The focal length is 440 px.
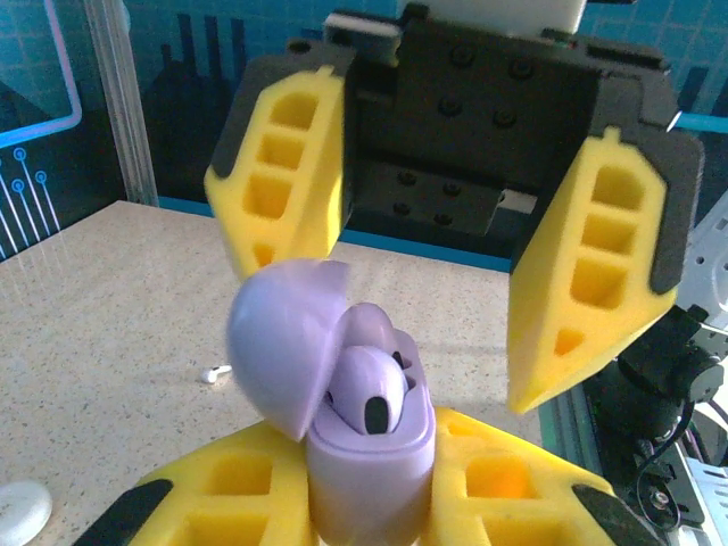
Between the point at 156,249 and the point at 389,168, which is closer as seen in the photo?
the point at 389,168

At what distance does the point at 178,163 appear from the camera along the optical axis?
0.79 meters

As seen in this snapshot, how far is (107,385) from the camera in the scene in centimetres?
43.1

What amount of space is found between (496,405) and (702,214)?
432 mm

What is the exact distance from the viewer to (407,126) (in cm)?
14.0

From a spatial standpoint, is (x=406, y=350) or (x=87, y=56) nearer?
(x=406, y=350)

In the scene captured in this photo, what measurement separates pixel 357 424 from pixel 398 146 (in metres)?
0.10

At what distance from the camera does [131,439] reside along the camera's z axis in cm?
38.2

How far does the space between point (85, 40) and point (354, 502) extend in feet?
2.71

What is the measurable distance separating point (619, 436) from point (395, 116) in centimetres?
40.6

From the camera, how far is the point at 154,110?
74.6 centimetres

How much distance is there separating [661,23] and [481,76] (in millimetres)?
561

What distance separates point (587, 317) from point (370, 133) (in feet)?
0.29

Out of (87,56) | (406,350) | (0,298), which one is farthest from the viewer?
(87,56)

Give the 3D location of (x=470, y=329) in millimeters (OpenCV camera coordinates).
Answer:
(131, 70, 546)

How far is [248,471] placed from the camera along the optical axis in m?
0.07

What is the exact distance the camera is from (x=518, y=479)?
66 mm

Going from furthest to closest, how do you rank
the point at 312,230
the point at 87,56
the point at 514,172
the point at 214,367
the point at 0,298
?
the point at 87,56 > the point at 0,298 > the point at 214,367 > the point at 514,172 > the point at 312,230

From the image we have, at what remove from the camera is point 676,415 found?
39.4 centimetres

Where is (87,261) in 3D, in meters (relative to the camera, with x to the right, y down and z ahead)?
(-0.386, -0.016, 0.612)

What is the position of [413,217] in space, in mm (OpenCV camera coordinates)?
(19, -20, 166)

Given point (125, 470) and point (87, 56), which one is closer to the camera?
point (125, 470)

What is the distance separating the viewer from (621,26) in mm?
525
